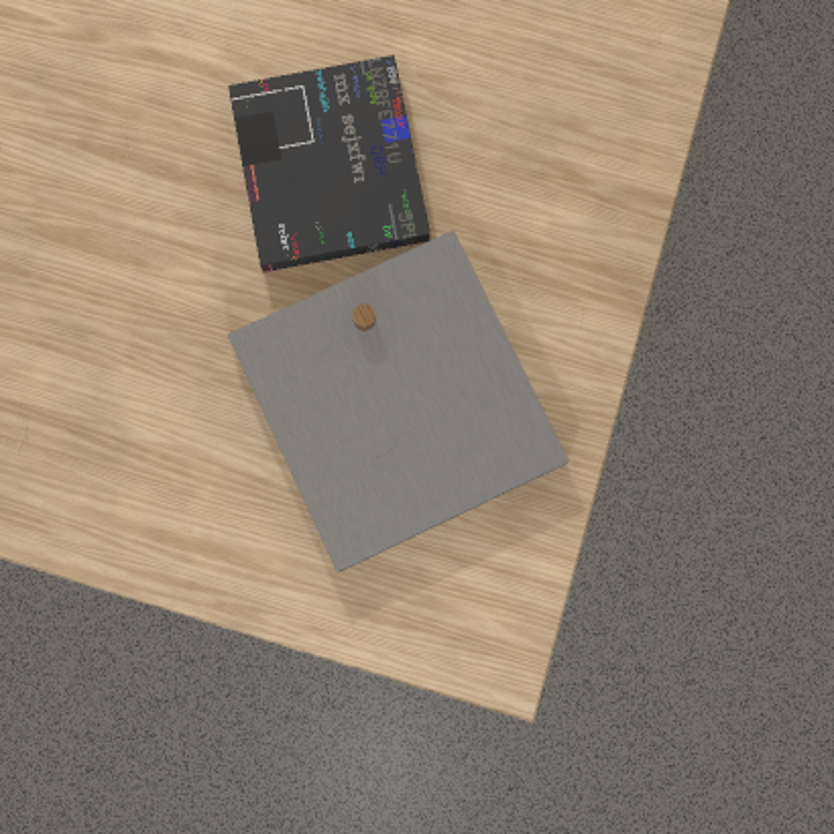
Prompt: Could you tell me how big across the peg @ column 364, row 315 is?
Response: approx. 2 cm

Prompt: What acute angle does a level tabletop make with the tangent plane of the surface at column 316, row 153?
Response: approx. 0°

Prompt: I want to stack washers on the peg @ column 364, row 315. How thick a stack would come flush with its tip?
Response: approx. 2 cm

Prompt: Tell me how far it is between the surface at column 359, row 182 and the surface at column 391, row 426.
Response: approx. 21 cm

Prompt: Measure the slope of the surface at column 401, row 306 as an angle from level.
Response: approx. 0°

